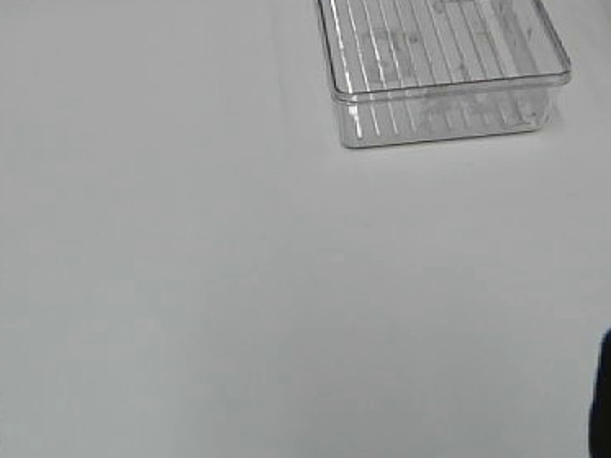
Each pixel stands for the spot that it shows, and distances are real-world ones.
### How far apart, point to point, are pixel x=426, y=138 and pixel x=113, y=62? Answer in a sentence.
Measured point to point, pixel x=426, y=138 and pixel x=113, y=62 are 21.2 cm apart.

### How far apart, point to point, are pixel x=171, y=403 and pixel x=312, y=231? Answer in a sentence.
Measured point to point, pixel x=171, y=403 and pixel x=312, y=231 are 12.0 cm apart.

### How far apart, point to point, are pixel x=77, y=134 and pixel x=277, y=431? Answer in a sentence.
Measured point to point, pixel x=77, y=134 and pixel x=277, y=431 are 22.6 cm apart.

